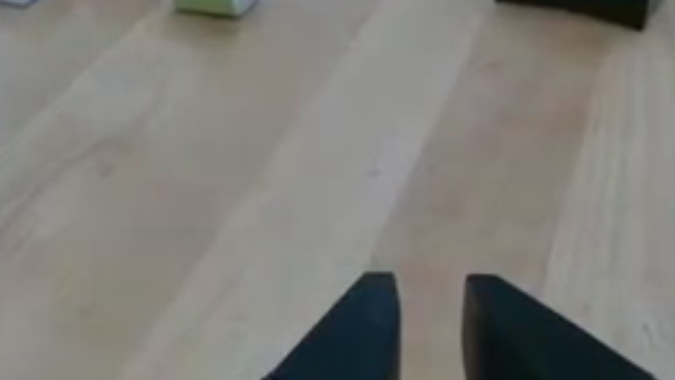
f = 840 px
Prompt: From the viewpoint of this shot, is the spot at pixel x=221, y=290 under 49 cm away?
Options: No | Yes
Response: Yes

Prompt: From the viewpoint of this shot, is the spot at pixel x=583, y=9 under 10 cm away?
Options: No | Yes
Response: No

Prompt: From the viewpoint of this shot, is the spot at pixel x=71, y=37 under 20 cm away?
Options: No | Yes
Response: No

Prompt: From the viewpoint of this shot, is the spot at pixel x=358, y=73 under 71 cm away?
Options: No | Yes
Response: Yes

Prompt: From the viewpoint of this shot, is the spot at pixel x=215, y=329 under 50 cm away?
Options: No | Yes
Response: Yes

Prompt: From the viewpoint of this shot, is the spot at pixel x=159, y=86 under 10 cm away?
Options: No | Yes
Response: No

